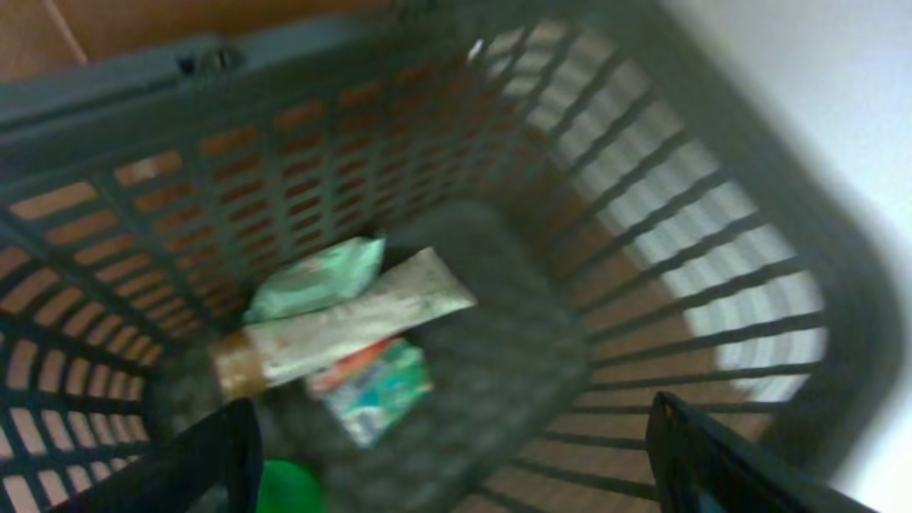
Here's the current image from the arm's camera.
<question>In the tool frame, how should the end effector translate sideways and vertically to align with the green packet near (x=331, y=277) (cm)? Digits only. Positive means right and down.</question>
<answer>(-10.0, 10.2)</answer>
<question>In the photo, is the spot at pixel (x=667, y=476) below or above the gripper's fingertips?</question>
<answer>below</answer>
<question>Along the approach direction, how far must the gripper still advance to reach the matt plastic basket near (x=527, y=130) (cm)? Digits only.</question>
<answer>32.9</answer>
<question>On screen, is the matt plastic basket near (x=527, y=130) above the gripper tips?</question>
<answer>yes</answer>
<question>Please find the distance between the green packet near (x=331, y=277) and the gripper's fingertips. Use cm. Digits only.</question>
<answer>28.8</answer>
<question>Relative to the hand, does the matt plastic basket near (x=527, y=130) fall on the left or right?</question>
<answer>right</answer>
